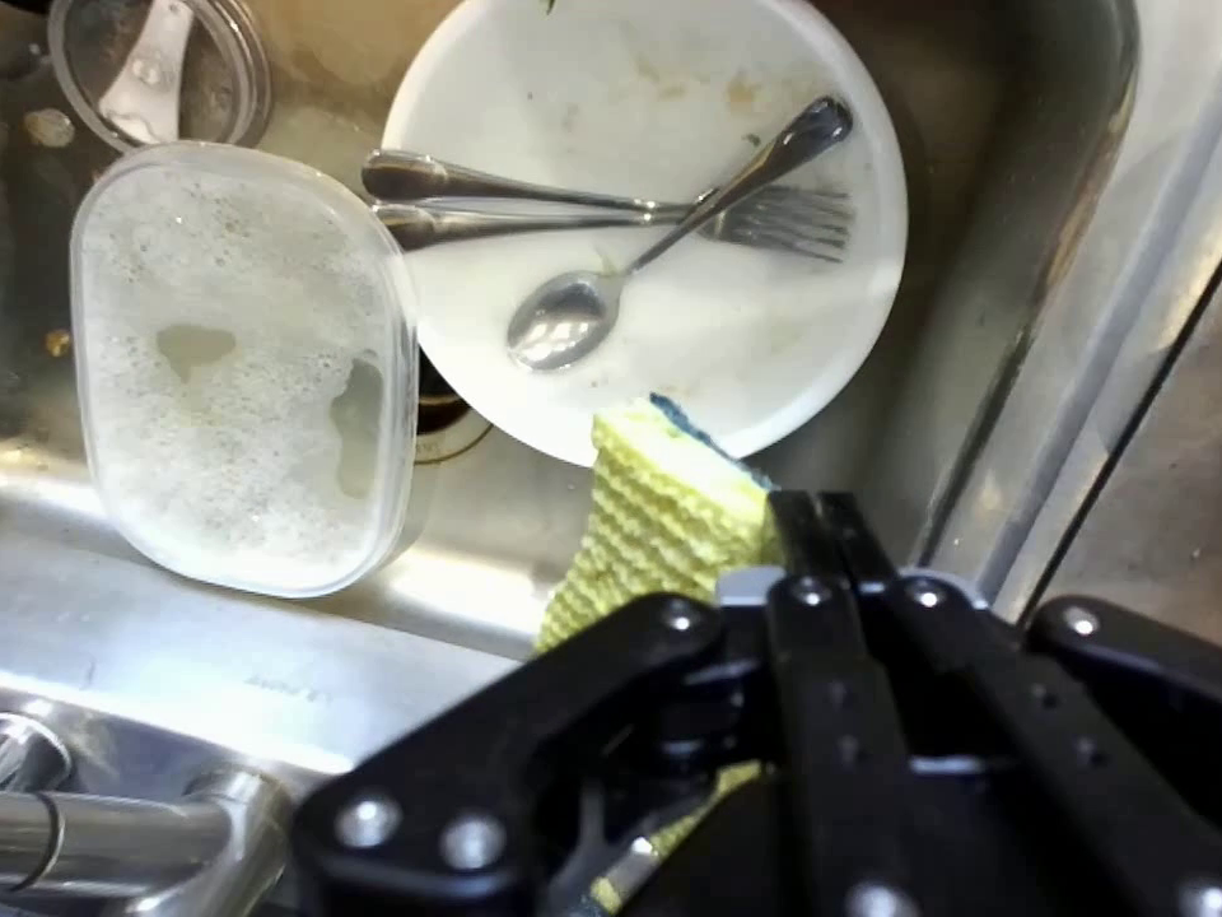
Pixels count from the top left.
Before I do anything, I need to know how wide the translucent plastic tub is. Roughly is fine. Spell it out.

sixteen centimetres

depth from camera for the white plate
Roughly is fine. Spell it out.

thirty-eight centimetres

